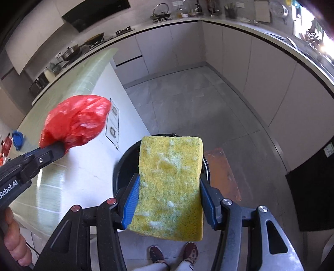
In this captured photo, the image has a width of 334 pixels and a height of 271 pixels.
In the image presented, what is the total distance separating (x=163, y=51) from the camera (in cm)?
134.0

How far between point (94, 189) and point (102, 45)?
1654 millimetres

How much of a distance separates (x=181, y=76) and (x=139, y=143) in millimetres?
1546

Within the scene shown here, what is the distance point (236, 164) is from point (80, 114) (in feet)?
3.267

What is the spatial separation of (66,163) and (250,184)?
101.9cm

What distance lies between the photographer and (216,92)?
4.195 ft

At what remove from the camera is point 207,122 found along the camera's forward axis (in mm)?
1110

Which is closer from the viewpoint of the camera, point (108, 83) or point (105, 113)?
point (105, 113)

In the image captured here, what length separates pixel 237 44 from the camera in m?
0.744

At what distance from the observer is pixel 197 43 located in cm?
128.3

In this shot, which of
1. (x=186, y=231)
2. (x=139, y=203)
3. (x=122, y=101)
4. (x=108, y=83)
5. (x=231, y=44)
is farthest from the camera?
(x=231, y=44)

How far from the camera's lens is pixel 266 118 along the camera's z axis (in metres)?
0.843

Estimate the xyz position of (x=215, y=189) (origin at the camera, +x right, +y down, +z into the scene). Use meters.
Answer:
(0.038, 0.037, 0.093)

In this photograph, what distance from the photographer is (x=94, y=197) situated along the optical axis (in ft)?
0.651

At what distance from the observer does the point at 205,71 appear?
1.529m

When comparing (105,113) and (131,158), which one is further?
(131,158)

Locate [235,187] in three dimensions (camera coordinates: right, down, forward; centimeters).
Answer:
(26.9, 17.6, 43.7)
